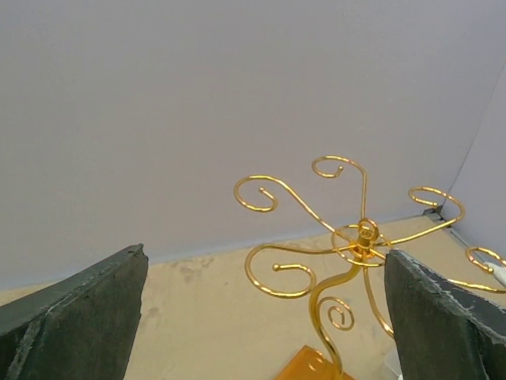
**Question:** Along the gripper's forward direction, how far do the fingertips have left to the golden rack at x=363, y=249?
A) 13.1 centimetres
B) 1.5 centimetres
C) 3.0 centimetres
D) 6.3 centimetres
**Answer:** A

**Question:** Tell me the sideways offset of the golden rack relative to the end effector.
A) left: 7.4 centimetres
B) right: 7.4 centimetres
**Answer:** B

